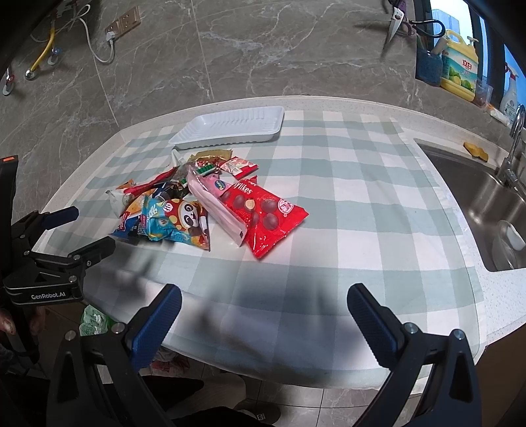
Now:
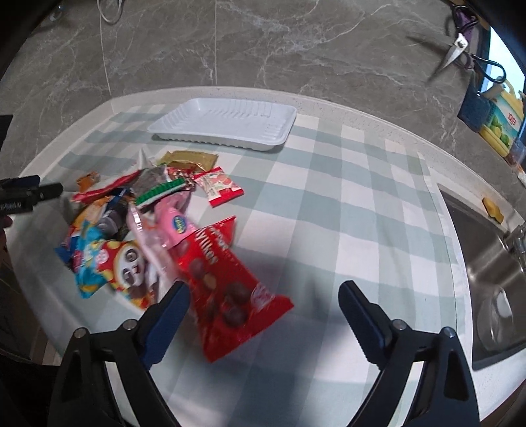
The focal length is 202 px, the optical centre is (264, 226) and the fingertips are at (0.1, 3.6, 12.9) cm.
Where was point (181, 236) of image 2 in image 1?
[223, 190]
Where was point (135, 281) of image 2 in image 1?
[193, 223]
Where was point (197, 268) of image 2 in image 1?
[239, 200]
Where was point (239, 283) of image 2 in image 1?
[269, 199]
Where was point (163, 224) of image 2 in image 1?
[209, 186]
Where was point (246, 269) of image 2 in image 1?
[272, 193]
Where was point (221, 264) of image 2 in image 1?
[255, 192]
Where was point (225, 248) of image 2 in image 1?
[255, 185]
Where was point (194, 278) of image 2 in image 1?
[238, 207]
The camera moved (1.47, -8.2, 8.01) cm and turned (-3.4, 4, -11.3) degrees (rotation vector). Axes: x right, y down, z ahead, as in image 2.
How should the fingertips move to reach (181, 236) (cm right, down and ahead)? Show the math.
In image 1: (223, 190)
Lens distortion: small
Corrected for the turn = (223, 190) rotated by (3.4, -4, 11.3) degrees = (217, 168)
Shift in y = 168 - 236 = -68 px
Pixels from centre = 168 - 226 = -58 px
Depth = (focal length * move down - pixels from centre * move ahead) / shift = (202 * (-8.2) - (-58) * 8.01) / (-68) = (-1656.4 - (-464.58)) / (-68) = -1191.82 / (-68) = 17.5 cm
Right of the camera ~ -7.7 cm
Down from the camera ~ 0.9 cm
From the fingertips = (right, down, depth) - fingertips = (-7.7, 0.9, 17.5) - (0.1, 3.6, 12.9) = (-7.8, -2.7, 4.6) cm
Between the fingers? no
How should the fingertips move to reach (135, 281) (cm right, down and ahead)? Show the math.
In image 1: (193, 223)
Lens distortion: too large to triangulate
Depth by eye ~ 14.4 cm
Right of the camera ~ -11.1 cm
Down from the camera ~ 4.8 cm
From the fingertips = (right, down, depth) - fingertips = (-11.1, 4.8, 14.4) - (0.1, 3.6, 12.9) = (-11.2, 1.2, 1.5) cm
Between the fingers? no
